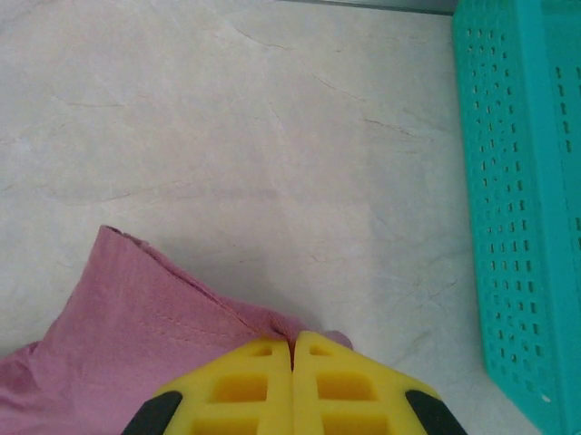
Not the pixel distance, the real one: how far is point x=468, y=362 from point x=553, y=408?
a) 47 millimeters
b) 181 millimeters
c) 92 millimeters
c
How far does the camera sit from point x=32, y=131?
a) 98 millimeters
b) 232 millimeters
c) 151 millimeters
b
Tell me the distance from the camera to point x=553, y=408.
a) 97 millimeters
b) 157 millimeters
c) 38 millimeters
d) 60 millimeters
b
Range to point x=402, y=158?
a) 527 millimeters
b) 261 millimeters
b
Estimate, in the real 3D scene, the distance from point x=402, y=158 to point x=372, y=380.
a) 1032 millimeters
b) 2243 millimeters
c) 219 millimeters
d) 475 millimeters
c
